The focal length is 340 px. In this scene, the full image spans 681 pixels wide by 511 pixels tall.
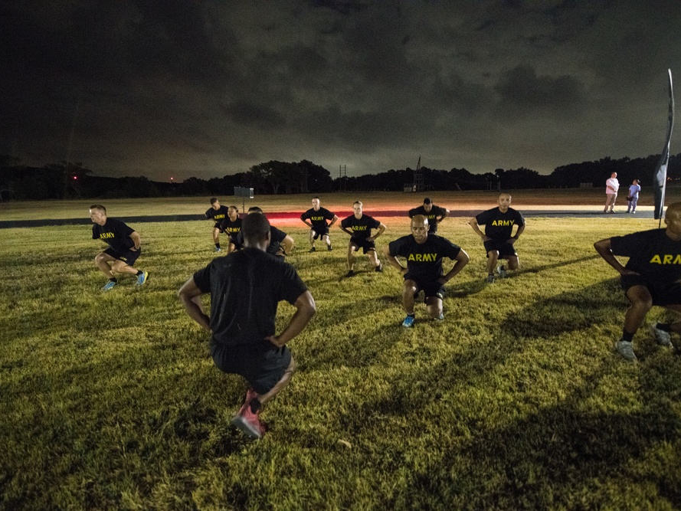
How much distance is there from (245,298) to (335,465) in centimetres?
152

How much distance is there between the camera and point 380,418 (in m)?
3.20

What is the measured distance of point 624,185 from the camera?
72.5 metres

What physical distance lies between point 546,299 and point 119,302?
8245 mm

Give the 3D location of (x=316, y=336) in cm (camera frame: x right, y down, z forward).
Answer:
(-35, 121, 497)

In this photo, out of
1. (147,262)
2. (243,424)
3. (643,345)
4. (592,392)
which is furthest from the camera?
(147,262)

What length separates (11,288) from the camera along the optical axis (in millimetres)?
7720

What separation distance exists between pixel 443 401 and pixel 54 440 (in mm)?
3651

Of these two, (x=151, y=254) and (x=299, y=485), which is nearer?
(x=299, y=485)

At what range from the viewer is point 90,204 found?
5075cm

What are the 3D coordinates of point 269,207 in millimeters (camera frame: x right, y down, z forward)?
(-9357, -6325, 44003)

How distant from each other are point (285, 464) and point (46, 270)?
33.9 feet

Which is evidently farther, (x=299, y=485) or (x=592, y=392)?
(x=592, y=392)

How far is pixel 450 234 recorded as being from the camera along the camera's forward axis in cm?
1477

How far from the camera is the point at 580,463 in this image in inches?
104

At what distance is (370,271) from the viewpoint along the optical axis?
863 cm

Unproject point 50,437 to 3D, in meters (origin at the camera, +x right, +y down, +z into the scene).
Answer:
(-2.63, 1.66, 3.04)

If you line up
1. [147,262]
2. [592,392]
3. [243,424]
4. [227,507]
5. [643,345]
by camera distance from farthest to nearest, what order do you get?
[147,262] > [643,345] > [592,392] > [243,424] > [227,507]

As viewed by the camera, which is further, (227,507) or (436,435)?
(436,435)

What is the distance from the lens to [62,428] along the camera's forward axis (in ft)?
10.3

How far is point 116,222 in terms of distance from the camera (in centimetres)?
804

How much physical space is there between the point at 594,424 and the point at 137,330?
5.98 m

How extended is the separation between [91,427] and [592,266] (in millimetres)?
10249
